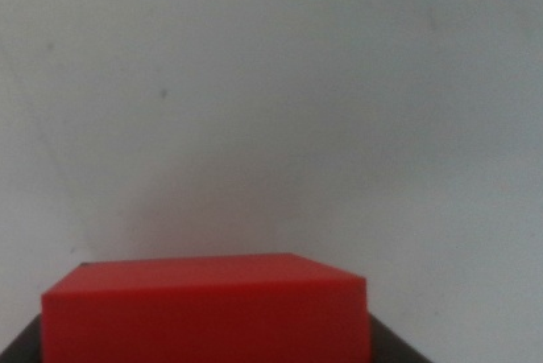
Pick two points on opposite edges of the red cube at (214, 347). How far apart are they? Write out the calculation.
True size ≈ 5.3 cm
Edges: (44, 347), (369, 347)
Apparent size = 369 − 44 = 325 px
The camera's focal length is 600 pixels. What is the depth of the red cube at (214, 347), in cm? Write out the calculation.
Depth = focal length × true size ÷ apparent size = 600 × 5.3 ÷ 325 = 9.8 cm
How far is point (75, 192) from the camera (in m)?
0.151
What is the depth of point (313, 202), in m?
0.155
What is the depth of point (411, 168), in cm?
15.7
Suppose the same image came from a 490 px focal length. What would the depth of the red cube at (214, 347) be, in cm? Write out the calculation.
Depth = focal length × true size ÷ apparent size = 490 × 5.3 ÷ 325 = 8.0 cm
